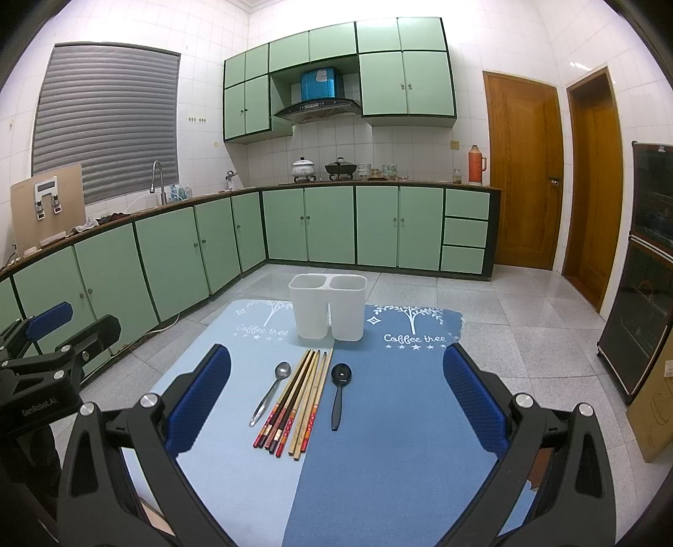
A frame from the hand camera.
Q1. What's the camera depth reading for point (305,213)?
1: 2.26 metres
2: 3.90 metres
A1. 1

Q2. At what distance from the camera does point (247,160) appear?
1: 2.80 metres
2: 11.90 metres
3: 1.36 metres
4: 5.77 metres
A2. 1

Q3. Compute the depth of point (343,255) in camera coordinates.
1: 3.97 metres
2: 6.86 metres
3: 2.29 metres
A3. 3

